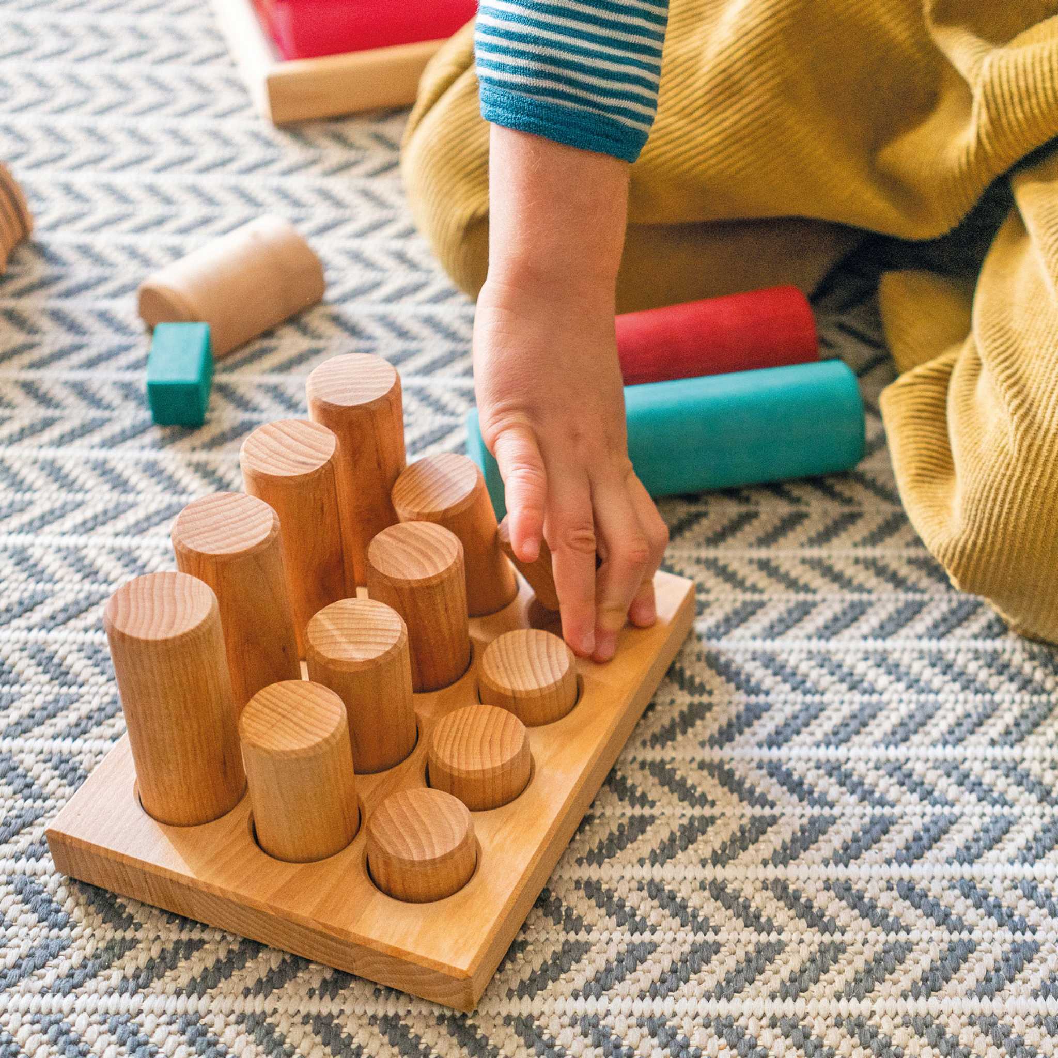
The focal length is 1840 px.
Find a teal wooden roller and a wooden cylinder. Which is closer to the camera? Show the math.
Teal wooden roller: at (730, 430), depth ≈ 72.8 cm
Wooden cylinder: at (175, 697), depth ≈ 53.3 cm
Compare the depths: 53.3 < 72.8
Closer to the camera: wooden cylinder
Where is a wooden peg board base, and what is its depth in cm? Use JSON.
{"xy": [344, 879], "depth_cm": 55.3}
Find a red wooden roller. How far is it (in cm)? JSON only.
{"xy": [717, 336], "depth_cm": 76.3}
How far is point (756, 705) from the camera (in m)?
0.653
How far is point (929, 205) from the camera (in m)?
0.772
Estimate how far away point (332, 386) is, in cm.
61.7
